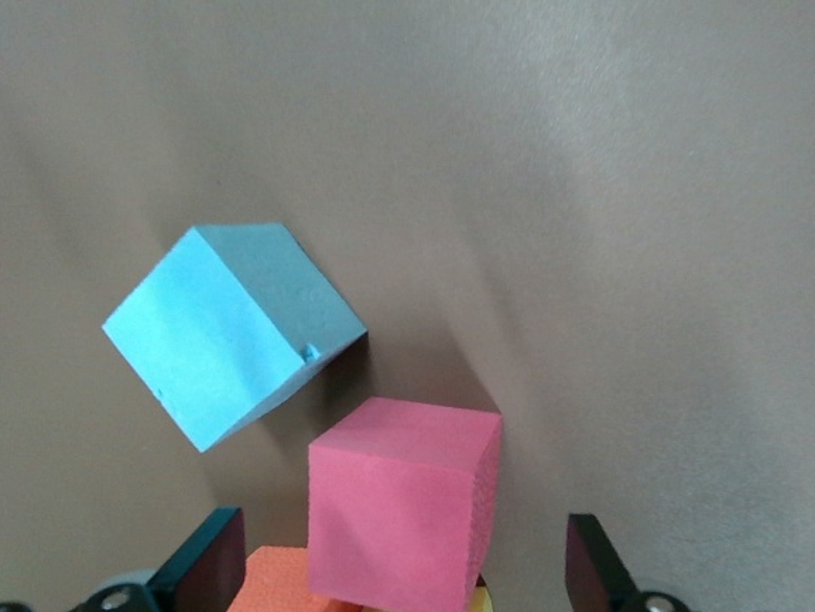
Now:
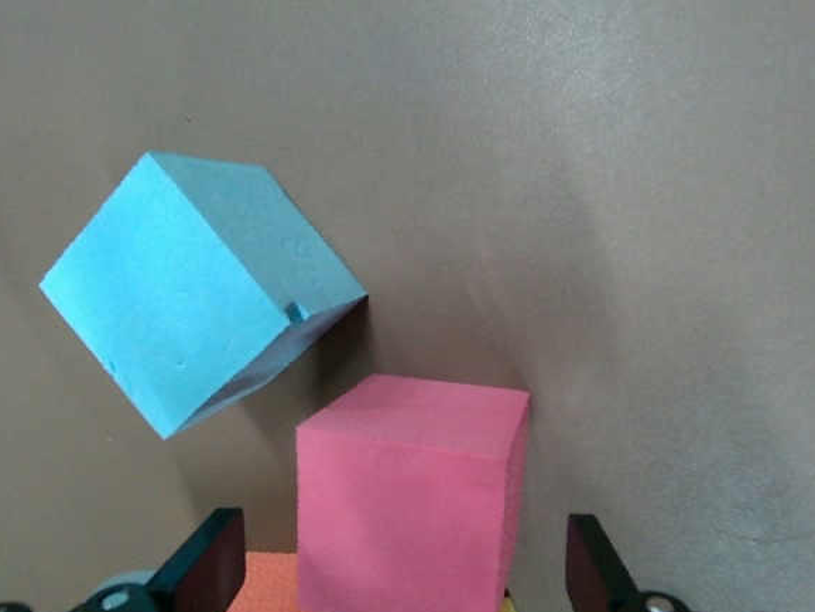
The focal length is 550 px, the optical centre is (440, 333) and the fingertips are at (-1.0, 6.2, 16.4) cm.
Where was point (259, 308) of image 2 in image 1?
[279, 350]
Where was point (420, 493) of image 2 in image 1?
[406, 499]
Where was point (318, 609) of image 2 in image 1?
[324, 593]
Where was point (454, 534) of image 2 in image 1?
[432, 532]
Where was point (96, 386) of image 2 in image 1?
[139, 402]
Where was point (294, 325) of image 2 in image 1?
[307, 364]
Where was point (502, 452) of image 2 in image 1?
[472, 467]
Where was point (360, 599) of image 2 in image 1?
[358, 584]
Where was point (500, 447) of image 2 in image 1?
[471, 462]
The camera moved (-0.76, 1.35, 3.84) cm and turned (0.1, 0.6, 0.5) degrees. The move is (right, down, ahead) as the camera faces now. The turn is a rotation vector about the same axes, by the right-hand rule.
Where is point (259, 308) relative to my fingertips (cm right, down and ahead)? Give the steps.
Same point in image 1: (279, 350)
Lens distortion: small
With the camera's turn undone = (279, 350) rotated by (-0.1, -0.6, -0.5) degrees = (273, 352)
Shift in y = 352 - 308 = 44 px
Pixels from centre = 352 - 333 = 19 px
Depth = (focal length * move down - pixels from centre * move ahead) / shift = (550 * 1.35 - 19 * 3.84) / 44 = (742.5 - 72.96) / 44 = 669.54 / 44 = 15.2 cm
Right of the camera = (x - centre x) * depth / focal length = (259 - 440) * 15.2 / 550 = -5.0 cm
Down from the camera = (y - centre y) * depth / focal length = (308 - 333) * 15.2 / 550 = -0.7 cm
From the fingertips = (right, down, depth) - fingertips = (-5.0, -0.7, 15.2) - (-1.0, 6.2, 16.4) = (-4.0, -6.9, -1.2) cm
Between the fingers? no
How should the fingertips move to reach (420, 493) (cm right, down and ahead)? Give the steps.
Same point in image 1: (406, 499)
Lens distortion: small
With the camera's turn undone = (406, 499) rotated by (-0.1, -0.6, -0.5) degrees = (402, 500)
Shift in x = 402 - 420 = -18 px
Pixels from centre = 402 - 440 = -38 px
Depth = (focal length * move right - pixels from centre * move ahead) / shift = (550 * (-0.76) - (-38) * 3.84) / (-18) = (-418 - (-145.92)) / (-18) = -272.08 / (-18) = 15.1 cm
Right of the camera = (x - centre x) * depth / focal length = (420 - 440) * 15.1 / 550 = -0.5 cm
Down from the camera = (y - centre y) * depth / focal length = (493 - 333) * 15.1 / 550 = 4.4 cm
From the fingertips = (right, down, depth) - fingertips = (-0.5, 4.4, 15.1) - (-1.0, 6.2, 16.4) = (0.5, -1.8, -1.3) cm
Between the fingers? no
